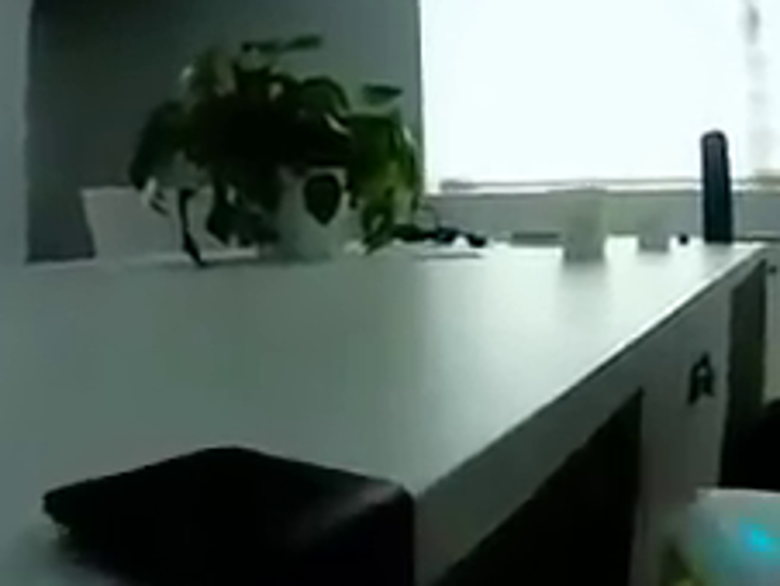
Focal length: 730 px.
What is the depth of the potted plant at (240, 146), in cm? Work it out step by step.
Physical size ≈ 39.6 cm
Opposite edges: (136, 146), (415, 146)
Apparent size = 415 − 136 = 279 px
Depth = focal length × physical size ÷ apparent size = 730 × 39.6 ÷ 279 = 103.6 cm
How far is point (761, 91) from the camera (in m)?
2.02
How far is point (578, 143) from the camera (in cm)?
235.7
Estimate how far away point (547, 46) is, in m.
2.39
